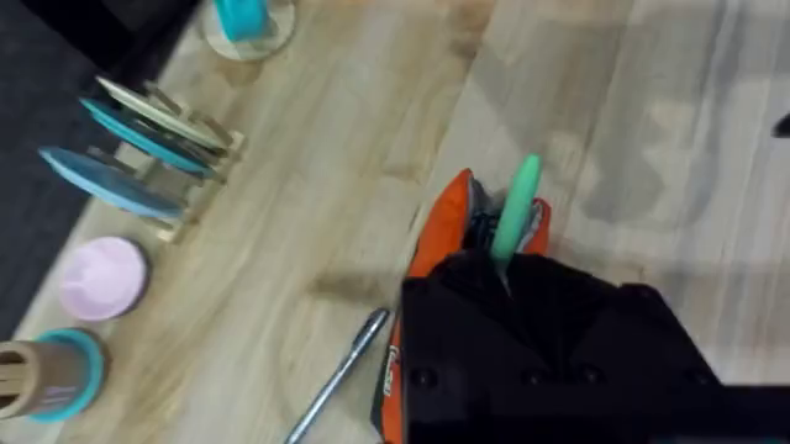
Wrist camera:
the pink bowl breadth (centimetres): 8.1
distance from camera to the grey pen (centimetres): 40.0
